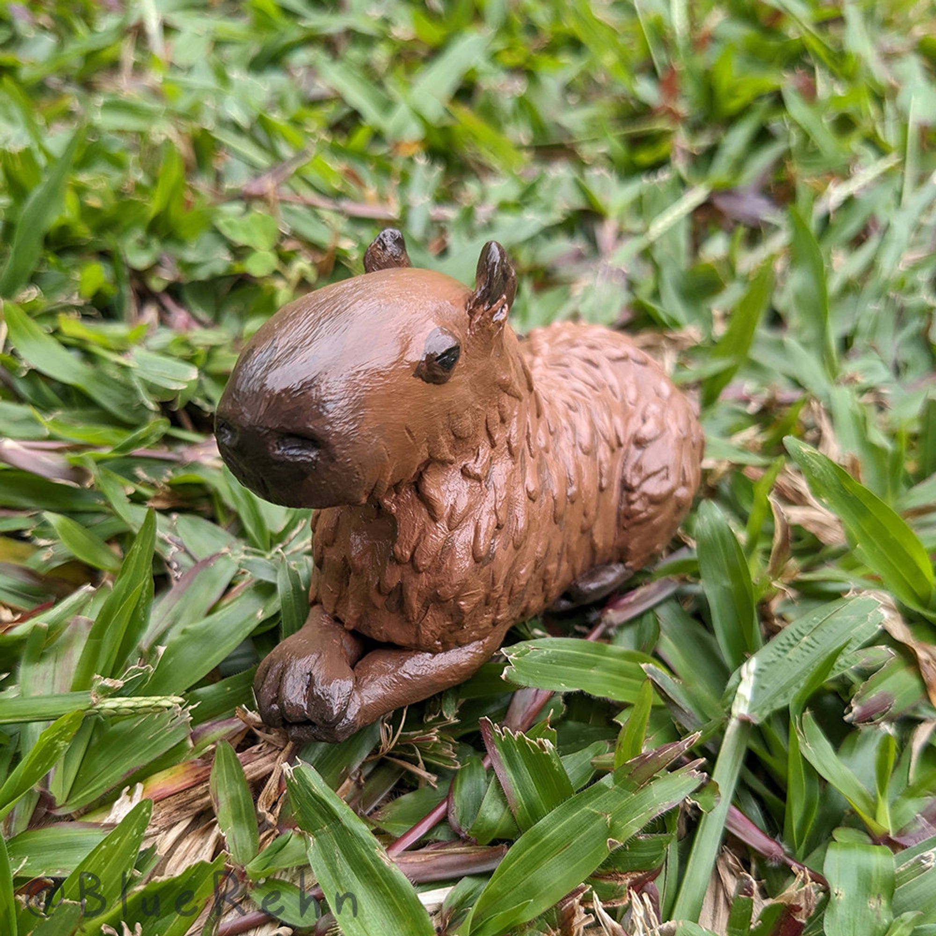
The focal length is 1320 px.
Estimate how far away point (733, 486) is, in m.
0.252
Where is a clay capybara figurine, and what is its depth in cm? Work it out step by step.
Location: (443, 476)
Endpoints: (256, 675), (608, 330)
Size in pixels = √((608 - 256)² + (675 - 330)²) = 493 px
Physical size ≈ 7.0 cm
Distance from the camera = focal length × physical size / size in pixels = 1320 × 7.0 / 493 = 18.7 cm
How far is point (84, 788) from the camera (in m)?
0.193
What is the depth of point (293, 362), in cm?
16.4
